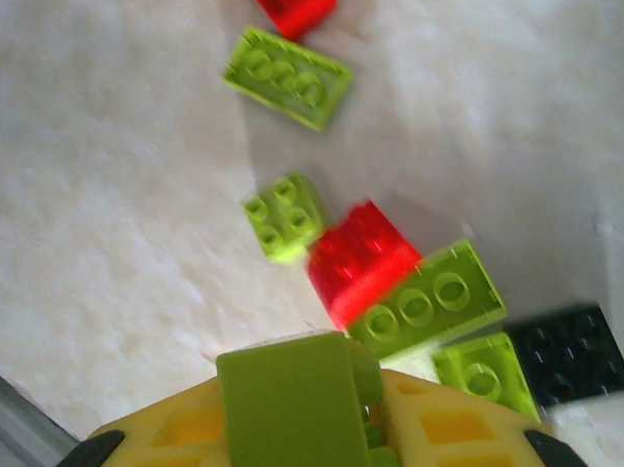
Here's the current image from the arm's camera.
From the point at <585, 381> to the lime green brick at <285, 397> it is 13cm.
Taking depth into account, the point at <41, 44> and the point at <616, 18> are 34cm apart.
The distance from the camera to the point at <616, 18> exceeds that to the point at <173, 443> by 10cm.
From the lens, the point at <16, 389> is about 25cm away.
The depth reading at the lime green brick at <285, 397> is 6cm.
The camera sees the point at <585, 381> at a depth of 14cm.
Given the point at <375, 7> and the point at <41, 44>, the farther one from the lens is the point at <41, 44>.
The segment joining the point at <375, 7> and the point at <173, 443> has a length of 21cm.
